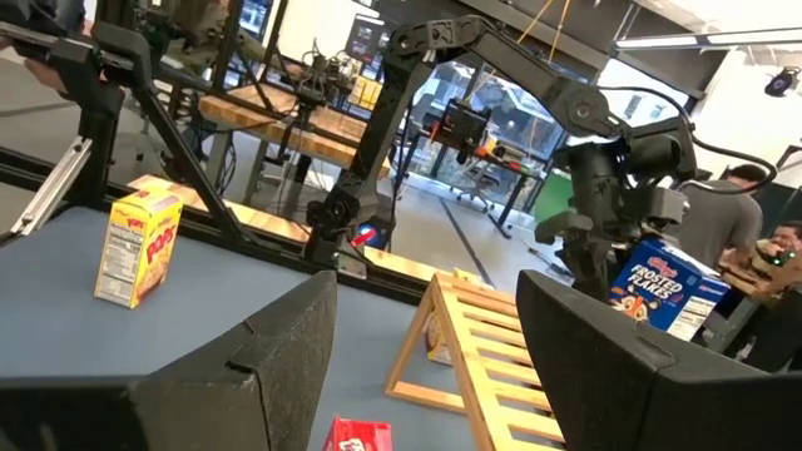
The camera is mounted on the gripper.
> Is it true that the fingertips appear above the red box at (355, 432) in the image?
Yes.
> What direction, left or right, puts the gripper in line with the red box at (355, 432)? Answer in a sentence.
It's left for the red box at (355, 432).
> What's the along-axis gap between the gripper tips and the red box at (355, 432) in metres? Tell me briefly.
About 0.115 m along the axis.
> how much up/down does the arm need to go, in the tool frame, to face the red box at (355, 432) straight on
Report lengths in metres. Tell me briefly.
Approximately 0.178 m down.
